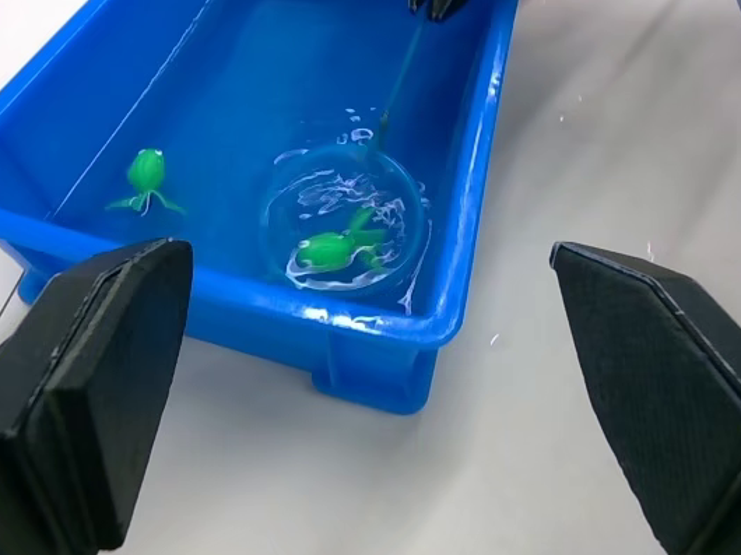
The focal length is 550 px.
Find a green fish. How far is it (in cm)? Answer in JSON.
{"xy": [147, 169], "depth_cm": 24.7}
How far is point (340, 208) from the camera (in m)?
0.254
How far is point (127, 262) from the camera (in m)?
0.078
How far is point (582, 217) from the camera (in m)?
0.281
